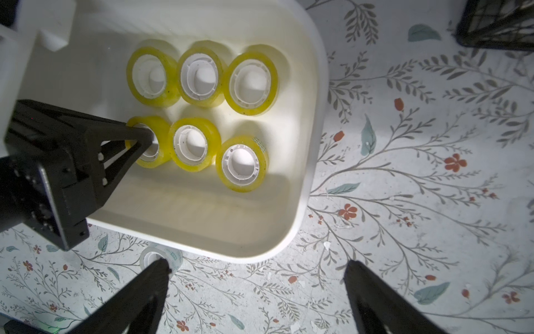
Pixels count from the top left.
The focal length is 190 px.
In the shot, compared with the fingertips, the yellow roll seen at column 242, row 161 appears higher.
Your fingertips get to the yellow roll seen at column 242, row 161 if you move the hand 1.9cm left, 0.5cm up and 10.7cm forward.
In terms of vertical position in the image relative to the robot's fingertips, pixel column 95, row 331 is further down.
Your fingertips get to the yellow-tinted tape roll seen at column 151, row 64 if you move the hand 10.7cm left, 8.7cm up and 14.0cm forward.
